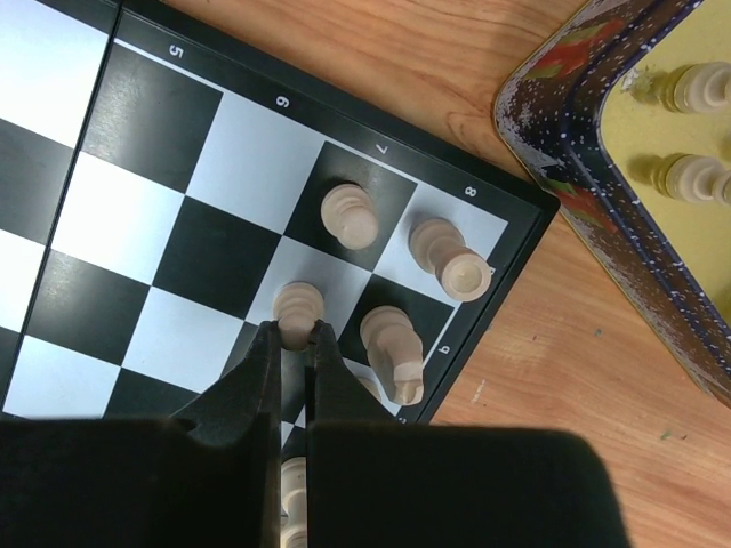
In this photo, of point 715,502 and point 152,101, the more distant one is point 715,502.
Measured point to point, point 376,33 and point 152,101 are 7.0cm apart.
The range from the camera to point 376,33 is 15.0cm.
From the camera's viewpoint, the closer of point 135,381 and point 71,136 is point 71,136.
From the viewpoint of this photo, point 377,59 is 15.3cm away.
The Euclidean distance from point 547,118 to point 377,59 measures 5.5cm.
